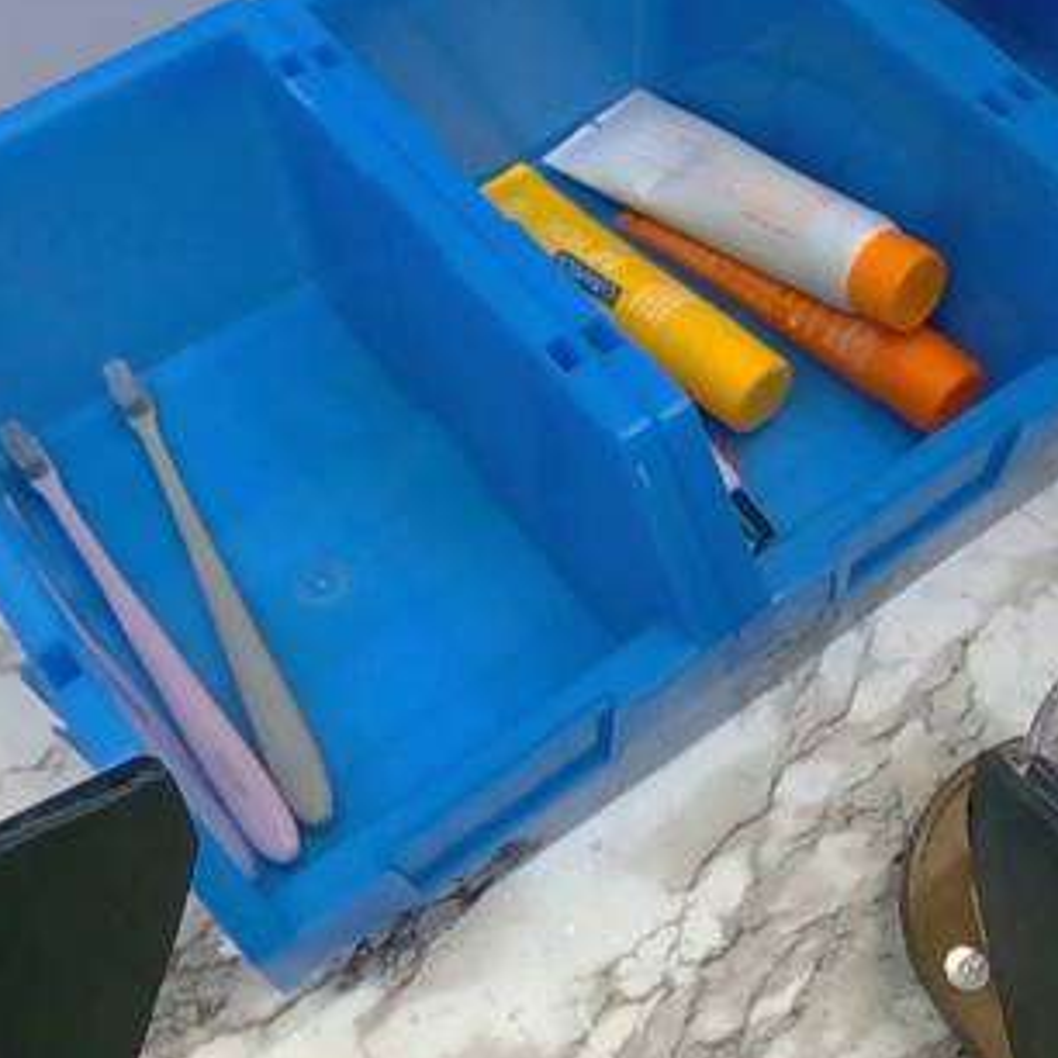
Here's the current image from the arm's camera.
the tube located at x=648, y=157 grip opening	1.4 inches.
